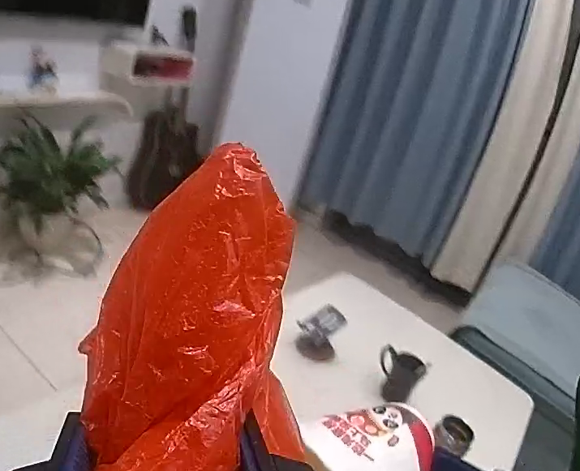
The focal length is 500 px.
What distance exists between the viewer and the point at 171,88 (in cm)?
236.1

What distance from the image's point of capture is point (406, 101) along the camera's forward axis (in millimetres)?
2505

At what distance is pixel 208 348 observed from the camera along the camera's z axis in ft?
0.329

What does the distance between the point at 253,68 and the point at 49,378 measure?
1.700m

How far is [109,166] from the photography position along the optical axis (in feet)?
5.708

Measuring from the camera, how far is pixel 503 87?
223.0 cm

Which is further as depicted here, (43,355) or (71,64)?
(71,64)

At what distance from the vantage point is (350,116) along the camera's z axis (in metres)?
2.727

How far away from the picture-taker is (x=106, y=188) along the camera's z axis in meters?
2.293

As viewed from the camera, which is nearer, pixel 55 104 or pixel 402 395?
pixel 402 395

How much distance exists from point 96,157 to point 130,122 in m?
0.585

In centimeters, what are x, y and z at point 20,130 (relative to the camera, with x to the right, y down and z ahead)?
(-103.8, -44.8, 174.9)

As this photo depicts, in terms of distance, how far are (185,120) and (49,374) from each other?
1.651 meters

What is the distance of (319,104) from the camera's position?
242.9 centimetres

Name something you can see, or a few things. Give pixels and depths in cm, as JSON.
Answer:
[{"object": "plant", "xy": [49, 179], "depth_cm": 155.5}, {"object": "crumpled red plastic bag", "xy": [187, 414], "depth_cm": 9.5}]

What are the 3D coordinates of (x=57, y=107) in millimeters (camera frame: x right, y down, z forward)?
(-906, -544, 1817)

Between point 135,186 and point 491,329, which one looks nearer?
point 491,329

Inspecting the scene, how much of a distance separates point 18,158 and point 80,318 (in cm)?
61.9
